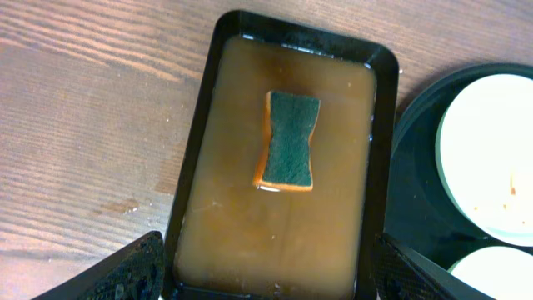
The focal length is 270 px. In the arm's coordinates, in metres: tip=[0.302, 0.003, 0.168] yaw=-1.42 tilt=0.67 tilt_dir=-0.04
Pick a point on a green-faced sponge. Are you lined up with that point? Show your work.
Green-faced sponge: pixel (284, 173)
Spot straight below the gripper: (241, 219)
Offset right in the picture ≈ 0.036 m
Offset up in the picture ≈ 0.042 m
Picture right, in the arm's axes = (cos(yaw), sin(yaw)) = (cos(-1.42), sin(-1.42)) = (0.150, -0.989)
Picture up, in the arm's axes = (-sin(yaw), cos(yaw)) = (0.989, 0.150)
Move = offset right × picture right + offset up × picture up = 0.036 × (0.150, -0.989) + 0.042 × (0.989, 0.150) = (0.047, -0.029) m
Goal = tip + move = (0.302, 0.003) + (0.047, -0.029) = (0.349, -0.026) m
Distance to move = √(0.047² + (-0.029)²) = 0.055 m
Lined up (within 0.02 m)? 0.055 ≥ 0.02, so no
